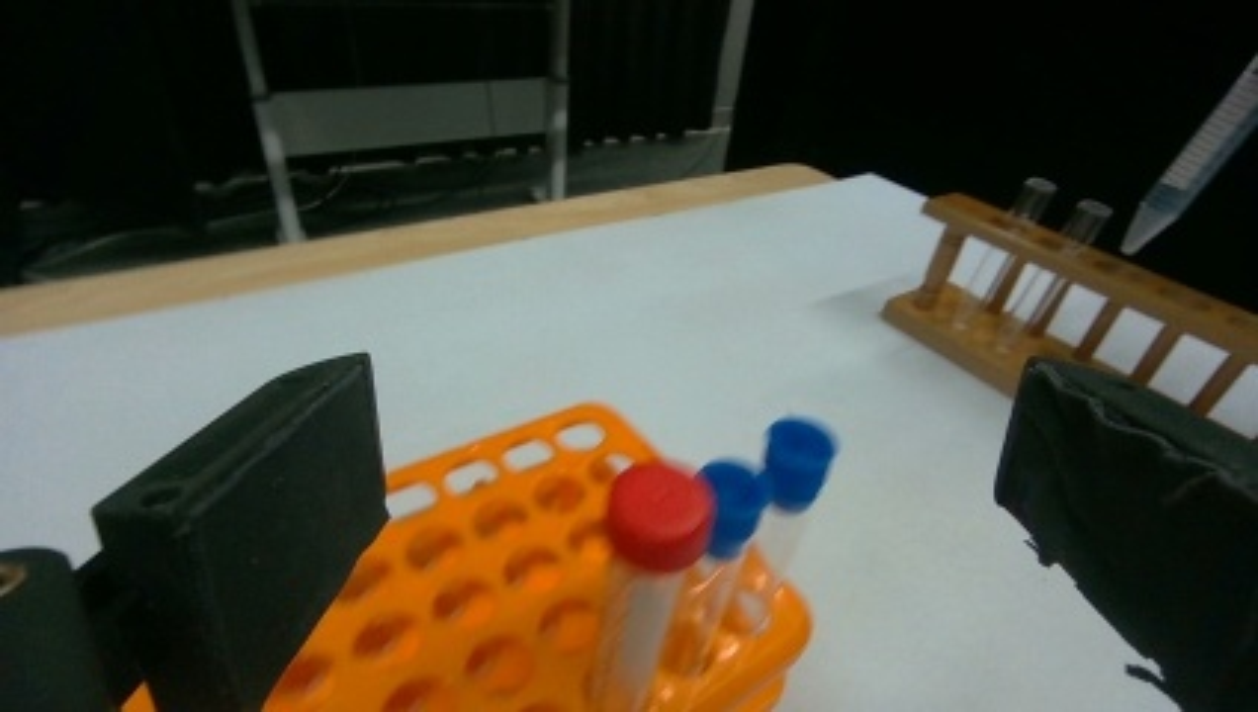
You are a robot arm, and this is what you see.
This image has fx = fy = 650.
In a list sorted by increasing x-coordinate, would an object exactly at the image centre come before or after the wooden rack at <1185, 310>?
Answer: Before.
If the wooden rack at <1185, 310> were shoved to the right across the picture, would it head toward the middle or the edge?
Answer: The edge.
